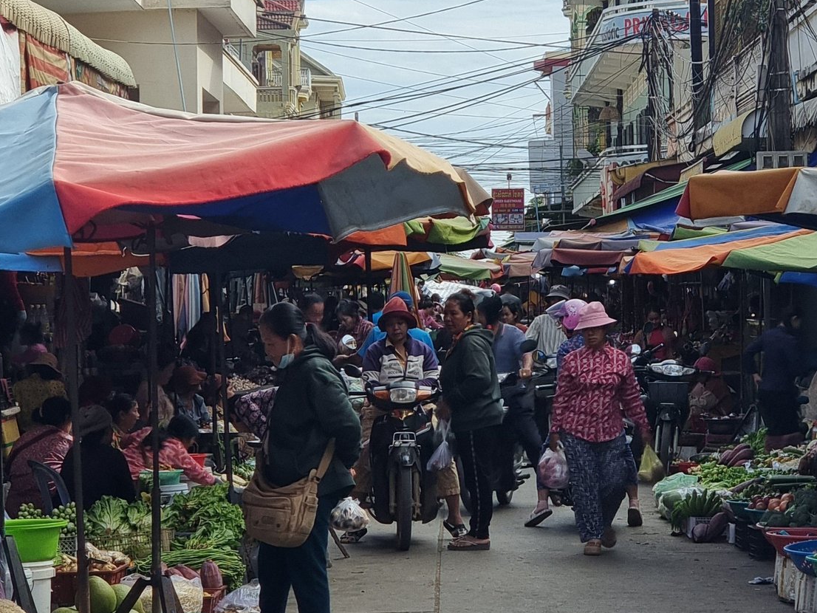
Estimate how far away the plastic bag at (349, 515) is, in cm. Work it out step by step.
Edge pixels: (330, 520), (369, 520)
Physical span ~ 30.2 cm
Span in the image = 369 - 330 = 39 px
Focal length ~ 1480 px
Distance from the camera = focal length * physical span / span in the image = 1480 * 30.2 / 39 = 1146.1 cm
